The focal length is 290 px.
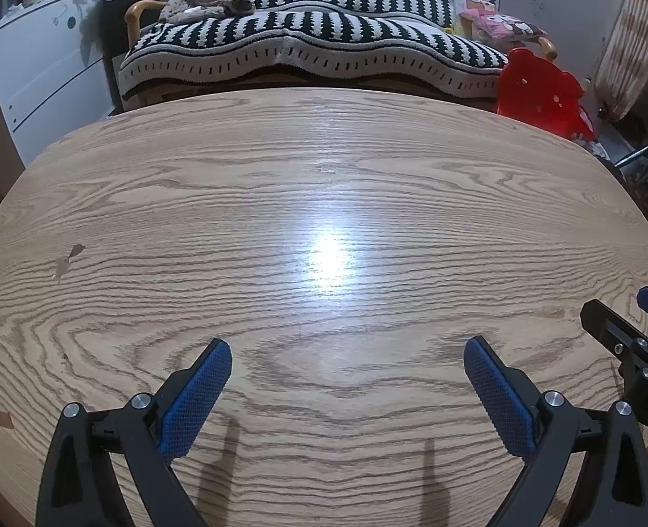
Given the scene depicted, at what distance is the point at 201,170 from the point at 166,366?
17.5cm

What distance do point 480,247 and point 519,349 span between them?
8.8 centimetres

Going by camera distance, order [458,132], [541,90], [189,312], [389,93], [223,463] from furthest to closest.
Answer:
[541,90]
[389,93]
[458,132]
[189,312]
[223,463]

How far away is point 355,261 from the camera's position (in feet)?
0.63

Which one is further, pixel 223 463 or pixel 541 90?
pixel 541 90

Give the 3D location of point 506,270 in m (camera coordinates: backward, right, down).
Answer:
(-0.196, 0.144, 0.006)

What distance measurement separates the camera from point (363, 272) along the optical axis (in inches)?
7.40

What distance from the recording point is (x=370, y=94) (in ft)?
1.18

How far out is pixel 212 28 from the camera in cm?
64.3

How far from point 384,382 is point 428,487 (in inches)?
2.72

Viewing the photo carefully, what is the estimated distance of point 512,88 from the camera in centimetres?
67.9

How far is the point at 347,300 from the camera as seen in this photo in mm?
176

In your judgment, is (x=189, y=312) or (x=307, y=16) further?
(x=307, y=16)

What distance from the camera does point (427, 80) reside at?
77.3 cm

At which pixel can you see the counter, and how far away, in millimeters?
(344,166), 251 millimeters

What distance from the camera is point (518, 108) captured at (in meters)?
0.71

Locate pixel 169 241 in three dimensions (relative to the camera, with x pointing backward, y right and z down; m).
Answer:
(-0.193, -0.117, -0.016)

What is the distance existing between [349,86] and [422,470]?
3.182ft
